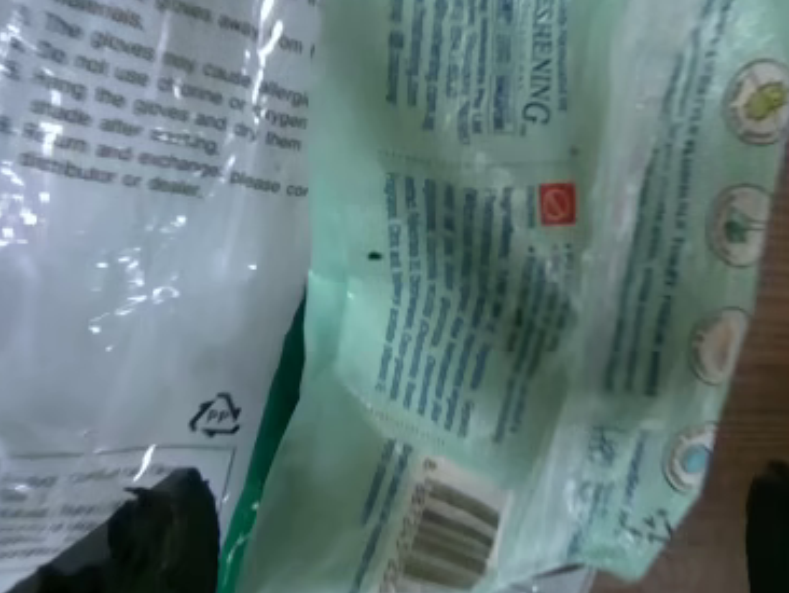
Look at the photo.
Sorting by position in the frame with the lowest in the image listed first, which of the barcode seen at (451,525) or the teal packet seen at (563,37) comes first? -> The barcode.
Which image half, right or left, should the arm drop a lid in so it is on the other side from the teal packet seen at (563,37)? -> Left.
